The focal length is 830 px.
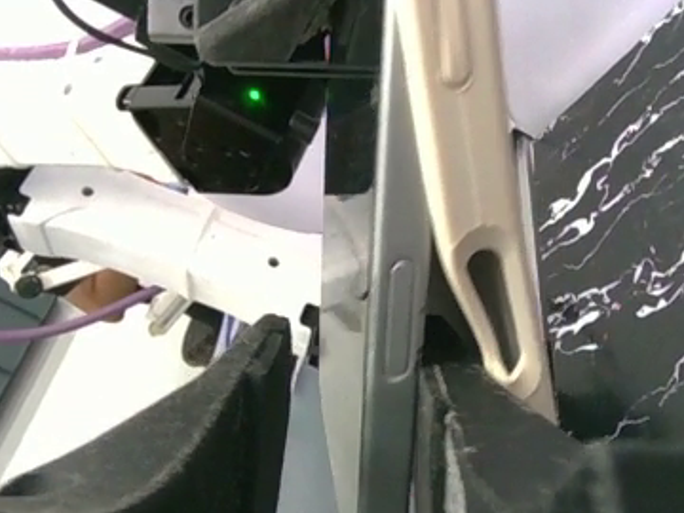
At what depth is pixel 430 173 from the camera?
9.9 cm

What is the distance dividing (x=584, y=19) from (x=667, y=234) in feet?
0.846

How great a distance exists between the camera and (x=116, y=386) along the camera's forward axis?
257.5cm

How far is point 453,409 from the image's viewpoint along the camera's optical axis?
3.79 inches

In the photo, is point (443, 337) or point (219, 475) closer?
point (219, 475)

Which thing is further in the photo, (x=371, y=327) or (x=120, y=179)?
(x=120, y=179)

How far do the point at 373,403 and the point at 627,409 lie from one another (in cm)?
36.0

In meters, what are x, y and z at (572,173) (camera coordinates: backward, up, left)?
(-0.631, 0.064, -0.180)

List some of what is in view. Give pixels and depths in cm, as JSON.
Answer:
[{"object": "grey phone", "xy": [390, 320], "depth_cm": 11.8}, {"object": "cream phone case", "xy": [455, 14], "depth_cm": 9.2}]

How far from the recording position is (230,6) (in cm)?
17.8

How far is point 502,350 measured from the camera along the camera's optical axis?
0.365ft

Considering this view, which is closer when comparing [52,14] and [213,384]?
[213,384]

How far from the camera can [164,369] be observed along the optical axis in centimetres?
266.5

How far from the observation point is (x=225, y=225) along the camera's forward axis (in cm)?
50.4

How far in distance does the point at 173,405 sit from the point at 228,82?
228mm

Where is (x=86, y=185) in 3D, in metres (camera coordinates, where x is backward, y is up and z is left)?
(-0.501, 0.043, 0.152)

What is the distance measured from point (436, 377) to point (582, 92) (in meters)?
0.636

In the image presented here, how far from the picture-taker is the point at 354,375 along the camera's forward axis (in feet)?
0.428
